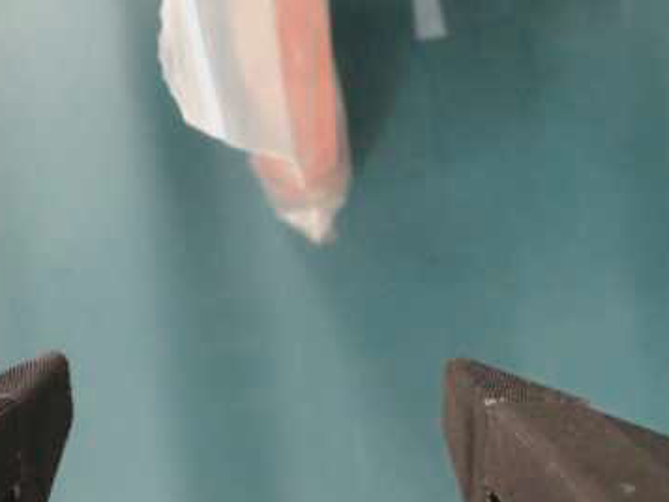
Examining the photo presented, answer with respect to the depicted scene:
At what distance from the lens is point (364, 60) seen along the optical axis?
408mm

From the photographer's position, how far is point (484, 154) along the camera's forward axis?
15.88 inches

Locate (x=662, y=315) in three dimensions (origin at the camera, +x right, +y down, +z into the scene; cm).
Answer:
(10.5, 2.1, 39.6)

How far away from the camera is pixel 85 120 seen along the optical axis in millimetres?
405

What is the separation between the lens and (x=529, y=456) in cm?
12.2

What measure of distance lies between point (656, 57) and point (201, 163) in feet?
0.499

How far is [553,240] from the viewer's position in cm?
39.9

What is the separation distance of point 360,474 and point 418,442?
2.1cm

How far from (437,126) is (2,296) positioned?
153mm

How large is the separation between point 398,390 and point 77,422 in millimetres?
105

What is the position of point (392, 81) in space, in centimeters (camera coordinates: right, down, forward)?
(1.9, -5.5, 40.7)

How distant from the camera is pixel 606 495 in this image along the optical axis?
0.102 metres

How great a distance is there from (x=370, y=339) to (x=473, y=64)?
9.6 centimetres

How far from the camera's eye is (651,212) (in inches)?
15.77

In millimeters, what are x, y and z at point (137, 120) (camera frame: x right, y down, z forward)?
(-65, -43, 405)

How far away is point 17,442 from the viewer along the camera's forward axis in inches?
5.33

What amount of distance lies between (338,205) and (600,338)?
0.095 m

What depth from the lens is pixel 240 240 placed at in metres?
0.400
